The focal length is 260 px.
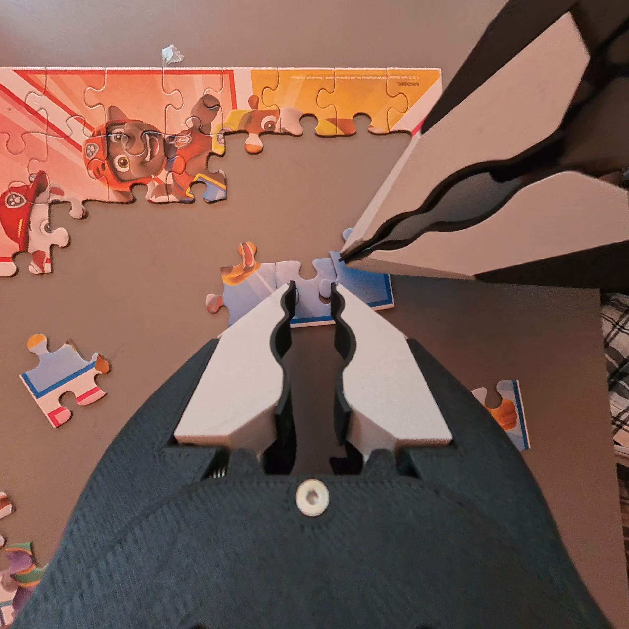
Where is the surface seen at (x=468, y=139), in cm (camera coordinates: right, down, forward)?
(5.1, -5.9, 8.8)

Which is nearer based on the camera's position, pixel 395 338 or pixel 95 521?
pixel 95 521

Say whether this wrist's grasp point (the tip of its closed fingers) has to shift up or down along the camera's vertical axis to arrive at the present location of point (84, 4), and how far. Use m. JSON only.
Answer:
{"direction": "up", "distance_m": 0.163}

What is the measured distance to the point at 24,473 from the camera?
0.15 m

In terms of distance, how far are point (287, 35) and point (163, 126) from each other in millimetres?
92

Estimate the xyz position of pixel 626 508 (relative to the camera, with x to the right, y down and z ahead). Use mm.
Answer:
(274, 171, 232)

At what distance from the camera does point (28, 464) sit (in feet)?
0.48

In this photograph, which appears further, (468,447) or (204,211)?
(204,211)

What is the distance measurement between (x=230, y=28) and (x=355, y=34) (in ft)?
0.24

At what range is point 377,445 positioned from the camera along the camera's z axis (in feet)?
0.22

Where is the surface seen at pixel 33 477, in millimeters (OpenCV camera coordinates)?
(-157, 91, 147)

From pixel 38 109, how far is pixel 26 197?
50 mm

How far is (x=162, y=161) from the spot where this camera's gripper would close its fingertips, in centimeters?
11.4

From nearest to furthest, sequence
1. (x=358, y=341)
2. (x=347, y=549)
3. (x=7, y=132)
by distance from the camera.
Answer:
(x=347, y=549), (x=358, y=341), (x=7, y=132)

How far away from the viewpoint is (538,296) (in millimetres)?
162

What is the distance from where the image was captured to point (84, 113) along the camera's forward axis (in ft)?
0.49

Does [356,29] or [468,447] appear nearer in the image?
[468,447]

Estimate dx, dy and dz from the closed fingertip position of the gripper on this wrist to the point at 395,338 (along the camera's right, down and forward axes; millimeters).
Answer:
(29, 24, -57)

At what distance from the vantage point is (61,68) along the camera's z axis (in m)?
0.15

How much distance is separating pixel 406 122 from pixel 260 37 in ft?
0.33

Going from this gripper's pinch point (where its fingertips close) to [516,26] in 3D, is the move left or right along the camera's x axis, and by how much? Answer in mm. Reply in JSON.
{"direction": "right", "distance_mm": 56}

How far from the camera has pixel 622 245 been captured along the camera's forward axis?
0.08 m

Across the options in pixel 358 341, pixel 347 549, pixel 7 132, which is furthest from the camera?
pixel 7 132

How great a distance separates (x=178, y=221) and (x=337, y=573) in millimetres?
169

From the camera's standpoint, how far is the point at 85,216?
0.494ft

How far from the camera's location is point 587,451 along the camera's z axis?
0.16m
